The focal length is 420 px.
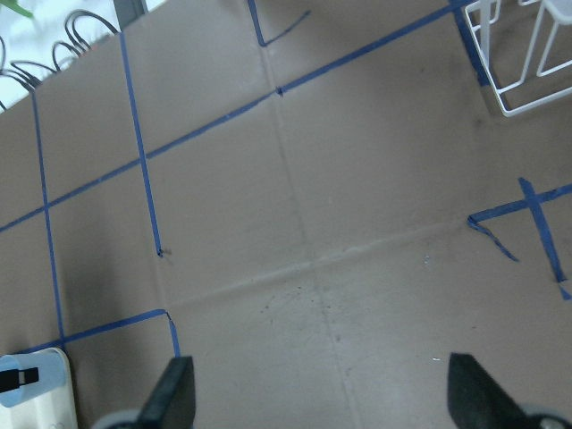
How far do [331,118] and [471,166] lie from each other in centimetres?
17.9

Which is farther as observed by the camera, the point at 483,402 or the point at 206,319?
the point at 206,319

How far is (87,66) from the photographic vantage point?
2.444 ft

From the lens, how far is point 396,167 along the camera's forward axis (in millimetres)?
488

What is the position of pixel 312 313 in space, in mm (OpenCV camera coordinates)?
(30, 122, 514)

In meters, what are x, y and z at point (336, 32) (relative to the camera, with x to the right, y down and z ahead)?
(0.063, -0.236, 0.540)

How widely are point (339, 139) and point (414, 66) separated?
12.2 cm

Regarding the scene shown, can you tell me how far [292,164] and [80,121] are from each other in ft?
1.413

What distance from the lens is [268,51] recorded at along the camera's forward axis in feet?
1.908

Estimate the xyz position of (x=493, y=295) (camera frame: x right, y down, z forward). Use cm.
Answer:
(21.3, 8.4, 43.1)

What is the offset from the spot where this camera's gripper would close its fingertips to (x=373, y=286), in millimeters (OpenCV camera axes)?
(88, 26, 325)

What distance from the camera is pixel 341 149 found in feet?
1.704

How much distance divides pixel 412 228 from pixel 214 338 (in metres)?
0.303

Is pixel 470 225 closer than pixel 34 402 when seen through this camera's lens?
Yes

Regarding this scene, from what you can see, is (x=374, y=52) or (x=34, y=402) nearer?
(x=374, y=52)

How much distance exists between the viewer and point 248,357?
54.5 cm

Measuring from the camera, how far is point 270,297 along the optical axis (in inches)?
21.30

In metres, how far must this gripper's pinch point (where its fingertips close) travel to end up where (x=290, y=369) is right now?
0.383

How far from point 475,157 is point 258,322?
32.9 centimetres

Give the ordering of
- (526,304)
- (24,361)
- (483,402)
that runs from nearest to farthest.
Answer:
(483,402) → (526,304) → (24,361)

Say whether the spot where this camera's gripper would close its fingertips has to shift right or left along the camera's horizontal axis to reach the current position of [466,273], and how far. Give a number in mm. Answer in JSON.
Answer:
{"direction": "right", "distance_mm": 179}

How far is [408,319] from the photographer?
464 mm

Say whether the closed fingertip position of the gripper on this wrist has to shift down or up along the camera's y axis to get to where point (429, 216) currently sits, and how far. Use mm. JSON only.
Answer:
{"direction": "up", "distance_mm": 55}

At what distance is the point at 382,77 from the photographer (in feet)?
1.664

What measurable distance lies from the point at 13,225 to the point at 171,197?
385 mm

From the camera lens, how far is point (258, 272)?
0.552 m

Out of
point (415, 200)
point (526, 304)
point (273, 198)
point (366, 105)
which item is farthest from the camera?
point (273, 198)
